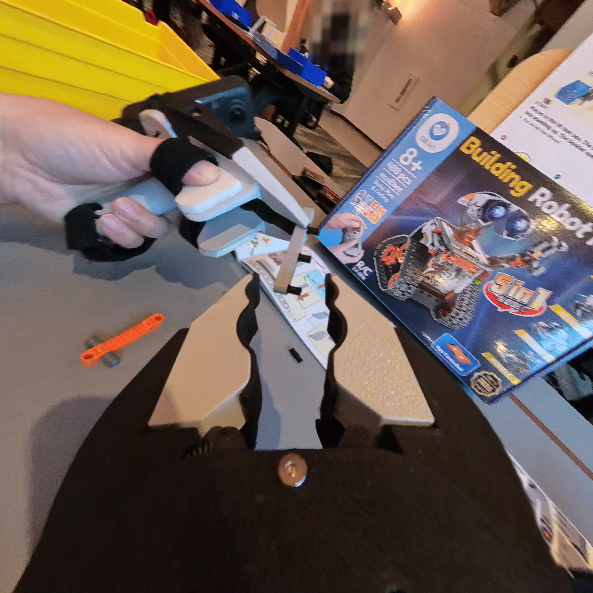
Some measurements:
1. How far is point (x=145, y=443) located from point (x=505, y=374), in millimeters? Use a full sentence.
A straight line from point (x=145, y=443) to point (x=505, y=374) would be 374 mm long.
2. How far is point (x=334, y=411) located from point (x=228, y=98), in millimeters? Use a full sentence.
A straight line from point (x=334, y=411) to point (x=228, y=98) would be 263 mm long.
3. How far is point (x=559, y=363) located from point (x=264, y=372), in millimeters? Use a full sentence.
A straight line from point (x=559, y=363) to point (x=264, y=372) would be 327 mm long.
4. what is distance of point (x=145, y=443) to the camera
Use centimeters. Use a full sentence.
Seen from the camera, point (x=145, y=443) lies at a depth of 5.8 cm.
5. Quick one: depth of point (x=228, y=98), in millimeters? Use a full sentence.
The depth of point (x=228, y=98) is 219 mm.
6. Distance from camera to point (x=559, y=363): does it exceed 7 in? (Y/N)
Y
